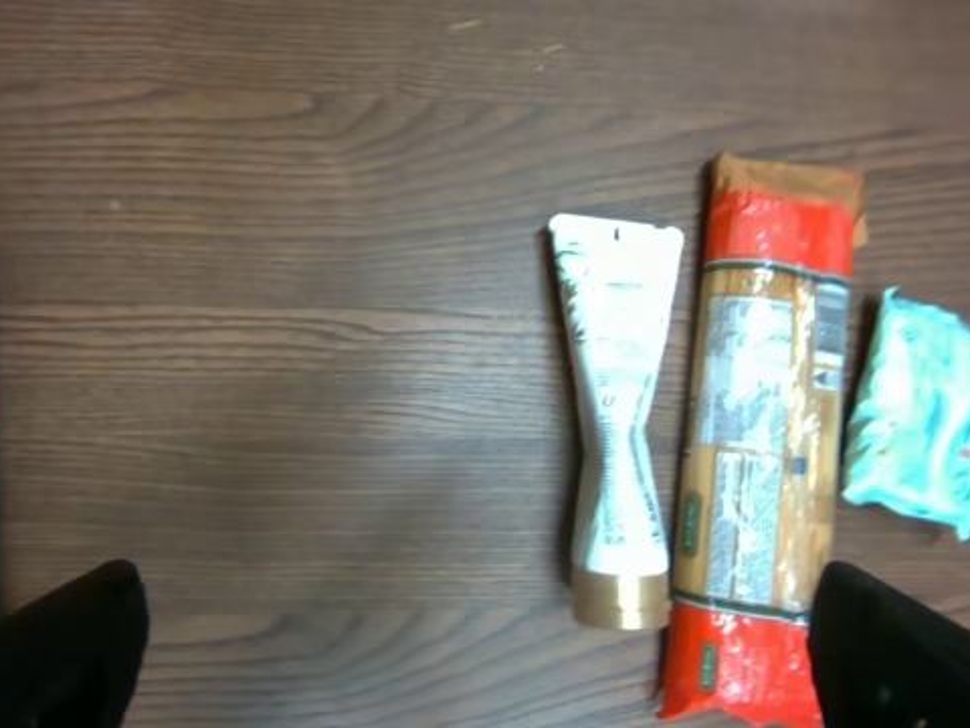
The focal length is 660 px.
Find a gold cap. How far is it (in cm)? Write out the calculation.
Pixel: (621, 601)
Edge pixels: (574, 597), (665, 604)
Apparent span = √((665 - 574)² + (604 - 597)²) = 91 px
True span ≈ 4.3 cm
Depth = focal length × true span / apparent span = 660 × 4.3 / 91 = 31.2 cm
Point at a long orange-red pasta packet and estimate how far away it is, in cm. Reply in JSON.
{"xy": [758, 427], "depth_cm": 34.3}
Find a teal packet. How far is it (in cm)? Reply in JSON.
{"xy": [920, 413], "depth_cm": 36.3}
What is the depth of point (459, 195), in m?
0.372
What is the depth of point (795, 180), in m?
0.369
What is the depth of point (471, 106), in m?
0.377
